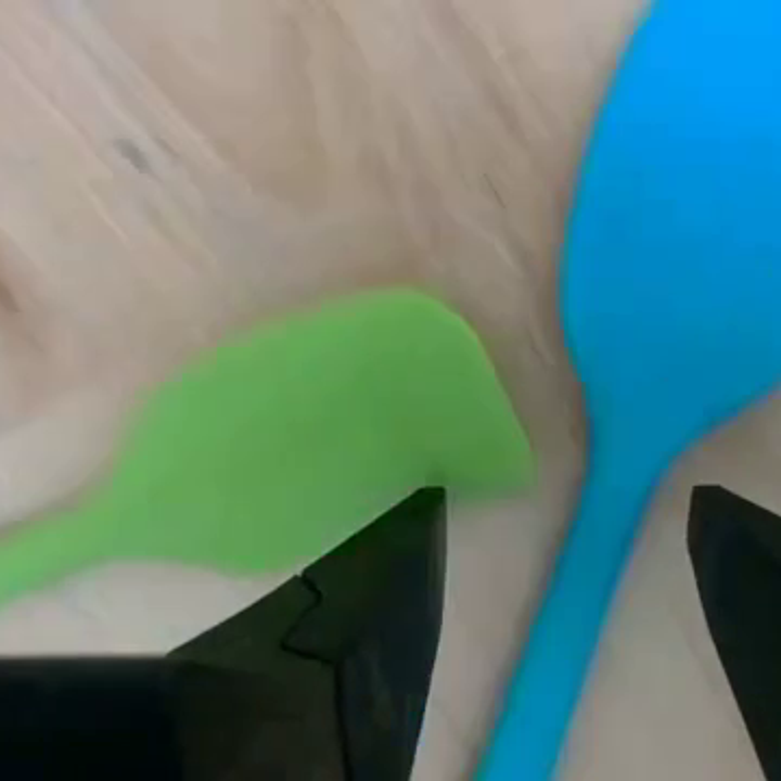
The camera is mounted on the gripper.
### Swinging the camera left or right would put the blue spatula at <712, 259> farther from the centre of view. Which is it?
left

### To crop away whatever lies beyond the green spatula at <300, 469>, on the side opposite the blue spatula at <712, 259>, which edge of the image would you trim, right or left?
left

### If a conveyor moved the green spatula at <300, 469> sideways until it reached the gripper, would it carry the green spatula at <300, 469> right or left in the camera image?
right

